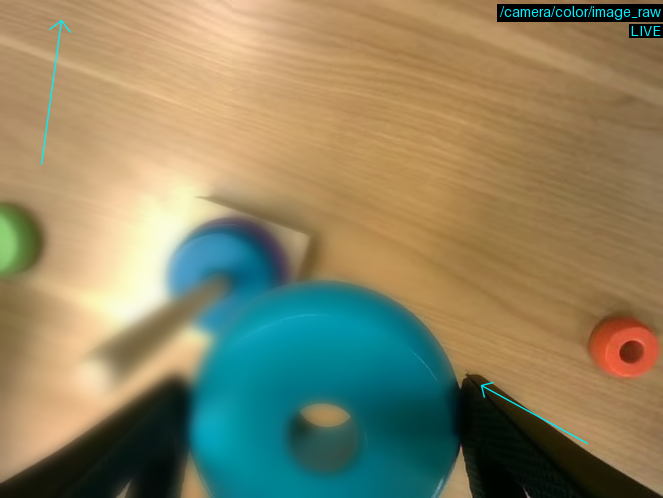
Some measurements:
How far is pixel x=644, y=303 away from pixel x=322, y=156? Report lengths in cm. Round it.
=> 26
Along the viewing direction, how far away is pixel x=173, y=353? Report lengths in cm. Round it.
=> 31
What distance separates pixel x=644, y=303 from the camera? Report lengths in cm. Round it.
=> 30
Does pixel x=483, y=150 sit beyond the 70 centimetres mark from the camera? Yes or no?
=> no
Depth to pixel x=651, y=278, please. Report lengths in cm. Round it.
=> 30
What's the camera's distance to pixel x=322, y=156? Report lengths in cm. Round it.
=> 29
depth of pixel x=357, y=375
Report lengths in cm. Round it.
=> 8
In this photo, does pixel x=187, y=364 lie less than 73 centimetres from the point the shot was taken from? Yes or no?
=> yes
